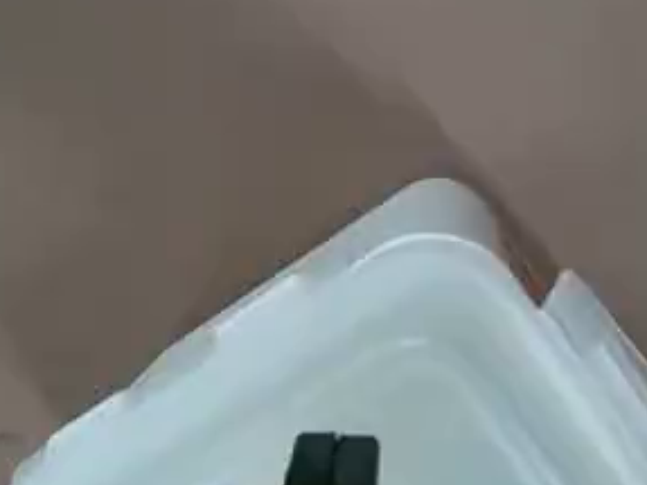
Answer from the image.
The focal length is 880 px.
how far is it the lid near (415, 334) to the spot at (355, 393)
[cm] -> Roughly 1.6 cm.
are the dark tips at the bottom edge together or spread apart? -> they look pressed together, with just a thin line between them.
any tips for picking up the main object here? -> grab it by the raised rim, since the middle looks smooth and hard to grip.
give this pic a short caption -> corner of a white plastic container or lid
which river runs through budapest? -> the danube
